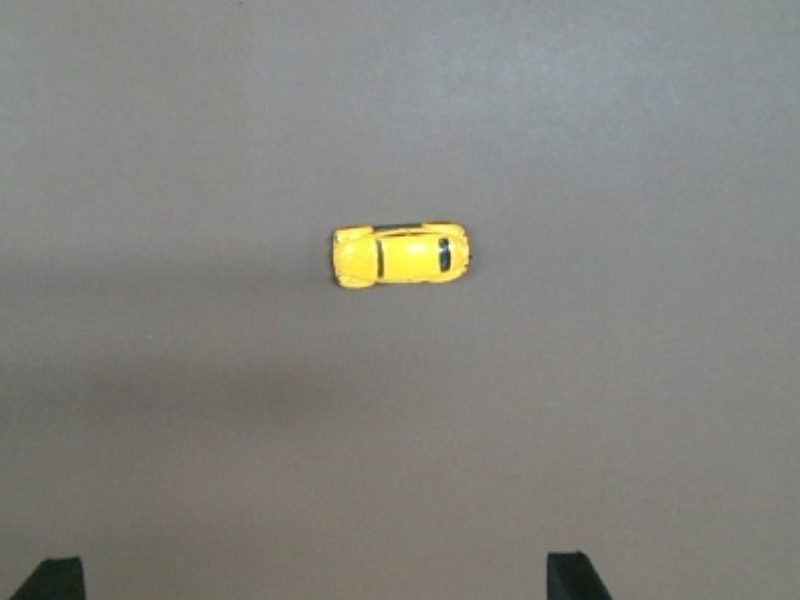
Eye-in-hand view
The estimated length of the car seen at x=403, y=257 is 10.4 cm.
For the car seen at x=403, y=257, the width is 4.3 cm.
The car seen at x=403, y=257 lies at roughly 58.6 cm from the camera.
